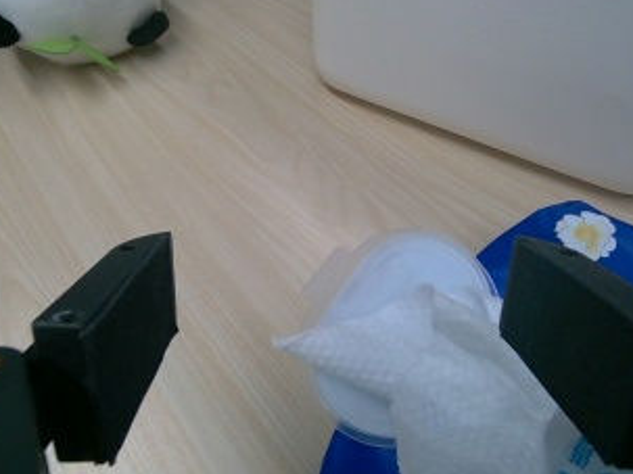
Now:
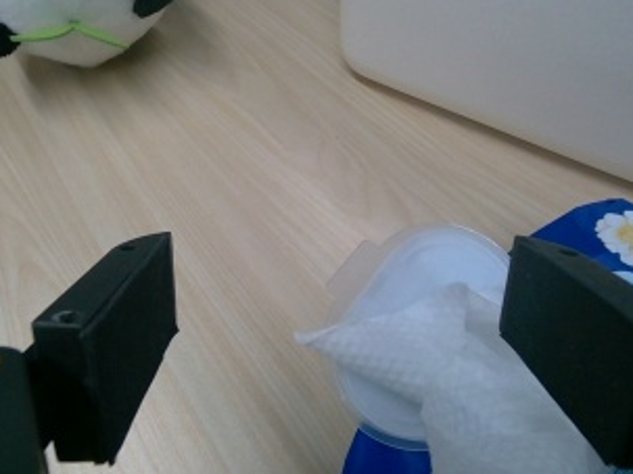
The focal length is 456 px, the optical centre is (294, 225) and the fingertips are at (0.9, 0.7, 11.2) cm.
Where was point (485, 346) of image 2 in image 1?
[452, 344]
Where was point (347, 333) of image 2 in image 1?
[322, 336]
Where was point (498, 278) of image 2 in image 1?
[465, 280]
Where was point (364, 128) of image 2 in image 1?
[339, 139]
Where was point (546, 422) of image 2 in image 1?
[511, 413]
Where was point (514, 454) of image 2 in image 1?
[478, 442]
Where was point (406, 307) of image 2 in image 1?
[378, 310]
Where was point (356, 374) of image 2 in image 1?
[331, 376]
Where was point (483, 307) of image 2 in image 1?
[449, 307]
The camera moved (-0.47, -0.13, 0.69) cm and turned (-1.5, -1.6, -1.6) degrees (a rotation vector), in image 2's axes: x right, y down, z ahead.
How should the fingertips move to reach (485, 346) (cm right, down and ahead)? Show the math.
Match in image 1: (452, 344)
Lens distortion: small
With the camera's turn undone = (452, 344) rotated by (1.5, 1.6, 1.6) degrees = (462, 337)
Disparity in x = 462 - 485 = -23 px
Pixels from centre = 462 - 294 = 168 px
Depth = (focal length × move right - pixels from centre × move ahead) / disparity = (456 × (-0.47) - 168 × 0.69) / (-23) = (-214.32 - 115.92) / (-23) = -330.24 / (-23) = 14.4 cm
Right of the camera = (x - centre x) × depth / focal length = (485 - 294) × 14.4 / 456 = 6.0 cm
Down from the camera = (y - centre y) × depth / focal length = (346 - 225) × 14.4 / 456 = 3.8 cm
Offset = (right, down, depth) - fingertips = (6.0, 3.8, 14.4) - (0.9, 0.7, 11.2) = (5.1, 3.1, 3.2) cm
Would the fingertips close on that exact spot? no
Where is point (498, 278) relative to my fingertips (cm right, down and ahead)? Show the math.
Match in image 1: (465, 280)
Lens distortion: small
With the camera's turn undone = (465, 280) rotated by (1.5, 1.6, 1.6) degrees = (478, 273)
Disparity in x = 478 - 498 = -20 px
Pixels from centre = 478 - 294 = 184 px
Depth = (focal length × move right - pixels from centre × move ahead) / disparity = (456 × (-0.47) - 184 × 0.69) / (-20) = (-214.32 - 126.96) / (-20) = -341.28 / (-20) = 17.1 cm
Right of the camera = (x - centre x) × depth / focal length = (498 - 294) × 17.1 / 456 = 7.7 cm
Down from the camera = (y - centre y) × depth / focal length = (278 - 225) × 17.1 / 456 = 2.0 cm
Offset = (right, down, depth) - fingertips = (7.7, 2.0, 17.1) - (0.9, 0.7, 11.2) = (6.8, 1.3, 5.9) cm
Would the fingertips close on that exact spot? no
